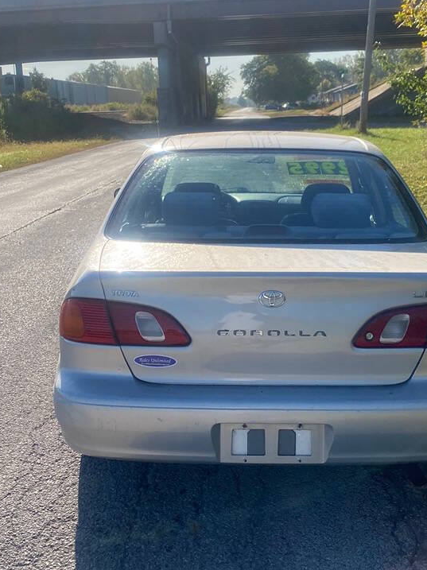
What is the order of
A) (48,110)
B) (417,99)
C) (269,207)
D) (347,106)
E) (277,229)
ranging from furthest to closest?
(347,106) > (48,110) > (417,99) > (269,207) > (277,229)

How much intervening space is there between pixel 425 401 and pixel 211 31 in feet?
145

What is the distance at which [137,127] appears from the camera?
49.3m

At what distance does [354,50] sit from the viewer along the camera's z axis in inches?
2118

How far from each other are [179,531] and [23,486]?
32.5 inches

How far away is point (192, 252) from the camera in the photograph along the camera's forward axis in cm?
309

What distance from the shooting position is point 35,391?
4657 millimetres

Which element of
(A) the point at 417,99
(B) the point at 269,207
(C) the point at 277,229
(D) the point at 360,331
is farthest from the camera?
(A) the point at 417,99

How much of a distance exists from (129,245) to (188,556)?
130cm

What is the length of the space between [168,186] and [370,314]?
9.70 metres

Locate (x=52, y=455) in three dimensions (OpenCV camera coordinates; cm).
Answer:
(-80, 85, 381)

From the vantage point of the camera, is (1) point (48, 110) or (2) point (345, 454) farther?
(1) point (48, 110)

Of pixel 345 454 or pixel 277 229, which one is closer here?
pixel 345 454

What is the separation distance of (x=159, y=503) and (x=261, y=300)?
1.15m

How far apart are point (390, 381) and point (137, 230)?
1.33m

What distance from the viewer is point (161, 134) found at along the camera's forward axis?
3934 centimetres

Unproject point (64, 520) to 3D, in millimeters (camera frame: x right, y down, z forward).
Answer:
(-629, 998, 3232)

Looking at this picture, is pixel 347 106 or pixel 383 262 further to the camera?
pixel 347 106

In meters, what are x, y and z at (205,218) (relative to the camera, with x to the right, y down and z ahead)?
(-0.04, -0.31, 3.57)

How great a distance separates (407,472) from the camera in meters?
3.59

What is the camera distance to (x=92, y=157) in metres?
25.9

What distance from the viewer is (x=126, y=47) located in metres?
48.4

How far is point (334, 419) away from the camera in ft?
9.16
